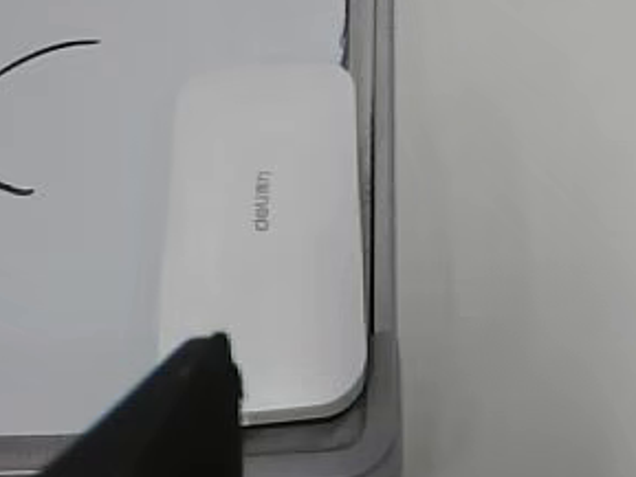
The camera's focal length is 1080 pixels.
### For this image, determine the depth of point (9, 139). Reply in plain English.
41.3 cm or so.

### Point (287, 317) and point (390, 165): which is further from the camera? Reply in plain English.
That would be point (390, 165).

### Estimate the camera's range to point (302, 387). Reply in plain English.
That's 32.1 cm.

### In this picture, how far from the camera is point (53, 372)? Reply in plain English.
The depth is 36.0 cm.

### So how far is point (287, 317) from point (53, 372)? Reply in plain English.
Roughly 7.9 cm in a straight line.

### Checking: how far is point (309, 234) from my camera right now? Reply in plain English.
Around 35.0 cm.

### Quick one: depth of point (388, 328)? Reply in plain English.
Estimated at 35.4 cm.

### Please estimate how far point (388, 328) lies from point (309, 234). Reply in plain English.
Best guess: 4.0 cm.

